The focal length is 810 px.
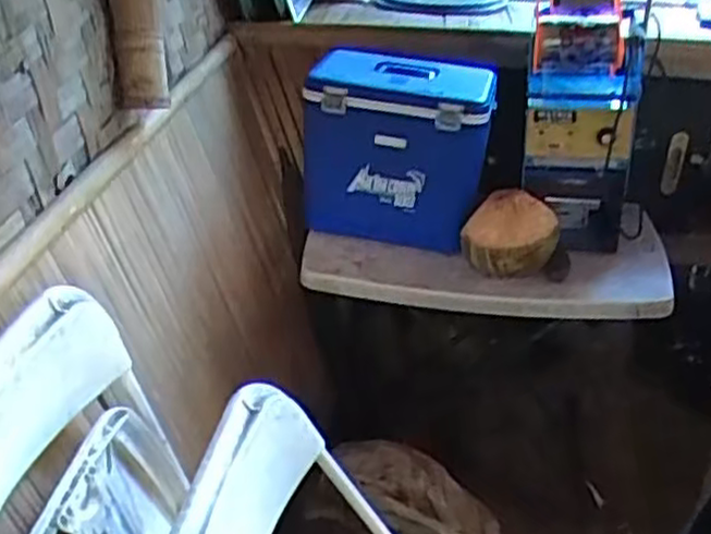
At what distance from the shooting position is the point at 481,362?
1.984 meters

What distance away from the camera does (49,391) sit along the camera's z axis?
3.072ft

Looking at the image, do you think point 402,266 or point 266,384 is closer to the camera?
point 266,384

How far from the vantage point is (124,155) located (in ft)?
4.314

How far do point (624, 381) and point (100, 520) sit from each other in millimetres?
1622

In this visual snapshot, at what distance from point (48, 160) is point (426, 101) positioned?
760mm

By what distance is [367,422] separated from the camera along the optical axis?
6.132 feet

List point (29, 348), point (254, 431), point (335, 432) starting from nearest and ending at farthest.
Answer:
1. point (29, 348)
2. point (254, 431)
3. point (335, 432)

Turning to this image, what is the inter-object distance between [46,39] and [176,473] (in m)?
0.626

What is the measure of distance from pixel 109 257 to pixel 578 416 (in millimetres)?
1341

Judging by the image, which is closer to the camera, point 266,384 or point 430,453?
point 266,384

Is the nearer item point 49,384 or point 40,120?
point 49,384

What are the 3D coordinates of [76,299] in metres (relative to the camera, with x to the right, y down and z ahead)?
(-0.335, 0.039, 0.979)

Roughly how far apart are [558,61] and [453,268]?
439 mm

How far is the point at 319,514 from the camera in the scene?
1.579 m

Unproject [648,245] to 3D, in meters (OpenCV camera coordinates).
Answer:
(0.620, -0.045, 1.700)

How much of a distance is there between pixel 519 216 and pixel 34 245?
0.896 metres

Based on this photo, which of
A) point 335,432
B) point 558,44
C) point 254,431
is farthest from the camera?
point 335,432

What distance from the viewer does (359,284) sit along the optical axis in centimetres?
158.4

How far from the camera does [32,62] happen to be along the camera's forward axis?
42.09 inches

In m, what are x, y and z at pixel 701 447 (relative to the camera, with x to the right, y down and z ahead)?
(0.925, 0.481, 2.140)

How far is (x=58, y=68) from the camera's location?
1.130 meters

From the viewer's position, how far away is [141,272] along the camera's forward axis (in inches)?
52.27
